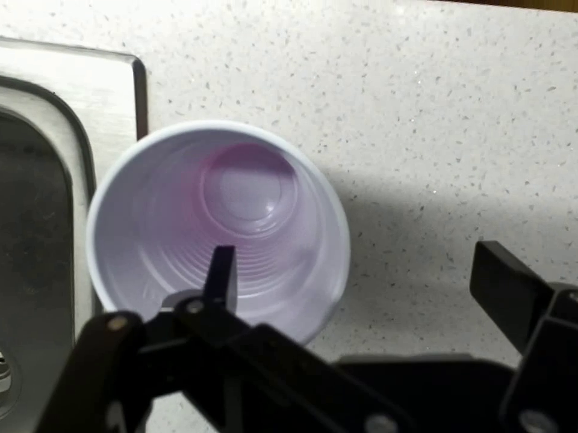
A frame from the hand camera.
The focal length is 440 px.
Tell which is farther away: point (140, 288) or the upright magenta cup near (250, 204).

The upright magenta cup near (250, 204).

How do point (301, 302) and point (51, 344) compare, which is closer to the camera?

I'd say point (301, 302).

depth of point (363, 162)

26.3 cm or so.

What distance separates point (55, 95) from the camera?

25.2 cm or so.

Checking: how far is point (507, 53) from my camera right now?

Looks like 24.8 cm.

